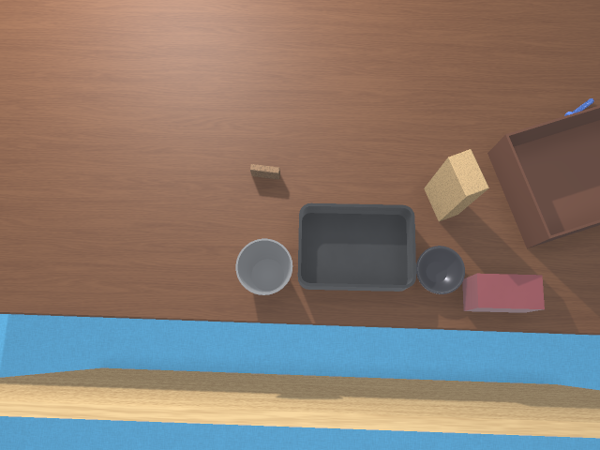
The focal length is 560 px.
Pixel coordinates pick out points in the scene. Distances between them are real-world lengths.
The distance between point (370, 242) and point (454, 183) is 19.7cm.
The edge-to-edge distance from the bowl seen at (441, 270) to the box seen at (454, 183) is 5.0cm.
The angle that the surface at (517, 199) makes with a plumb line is 0 deg.
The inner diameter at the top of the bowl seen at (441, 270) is 7.9cm.
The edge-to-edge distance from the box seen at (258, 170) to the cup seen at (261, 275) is 14.1cm.
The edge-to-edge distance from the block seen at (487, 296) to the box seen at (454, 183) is 11.1cm.
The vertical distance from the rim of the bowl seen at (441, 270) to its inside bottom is 2.9cm.
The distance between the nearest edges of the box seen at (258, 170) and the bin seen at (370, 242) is 7.7cm.
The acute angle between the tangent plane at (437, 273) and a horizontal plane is 0 deg.
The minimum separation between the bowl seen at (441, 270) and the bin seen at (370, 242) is 0.5cm.
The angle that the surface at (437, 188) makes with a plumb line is 0 deg.
